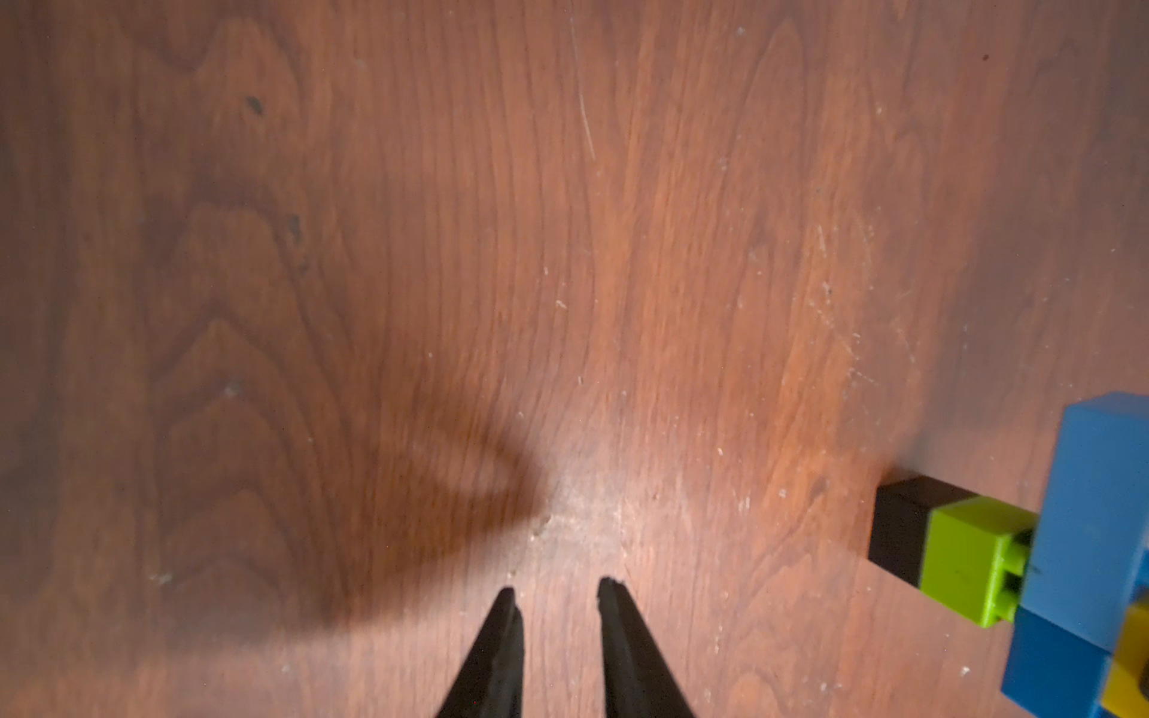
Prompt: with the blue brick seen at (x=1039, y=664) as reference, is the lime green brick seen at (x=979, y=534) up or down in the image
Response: Up.

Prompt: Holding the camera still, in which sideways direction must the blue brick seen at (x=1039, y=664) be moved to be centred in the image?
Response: Left.

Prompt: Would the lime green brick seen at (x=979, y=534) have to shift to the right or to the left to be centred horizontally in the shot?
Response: Left.

